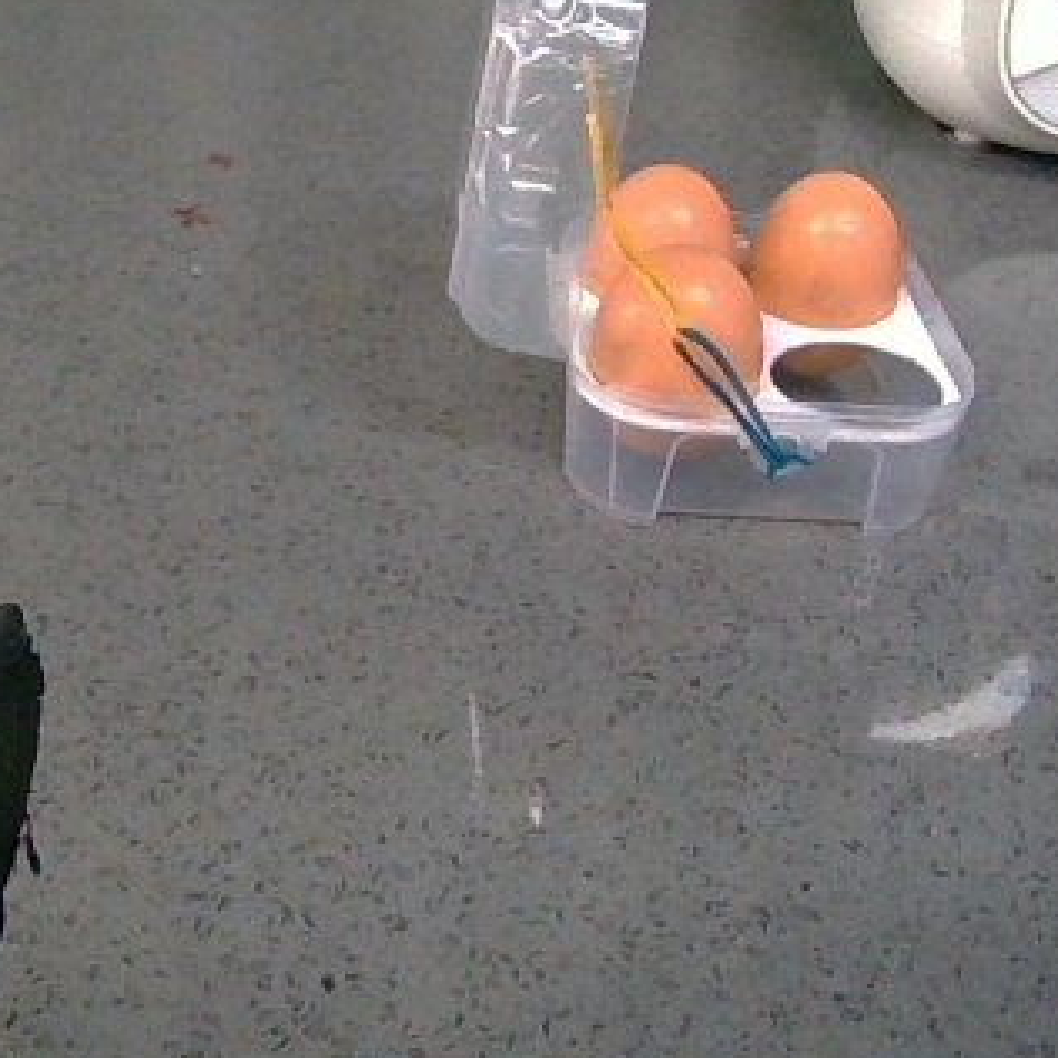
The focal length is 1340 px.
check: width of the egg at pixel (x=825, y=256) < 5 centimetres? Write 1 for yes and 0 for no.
1

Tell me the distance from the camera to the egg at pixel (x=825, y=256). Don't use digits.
thirty-five centimetres

